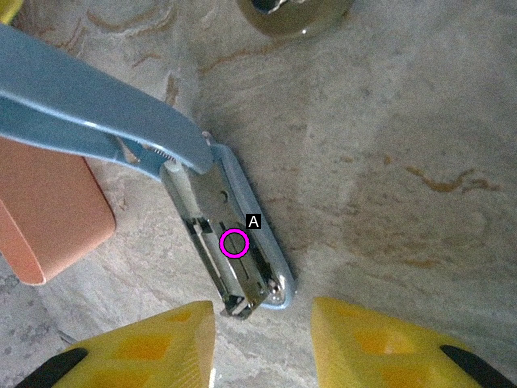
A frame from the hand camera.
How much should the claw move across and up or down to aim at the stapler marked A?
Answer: 9 mm left, 18 mm up.
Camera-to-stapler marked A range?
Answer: Approx. 95 mm.
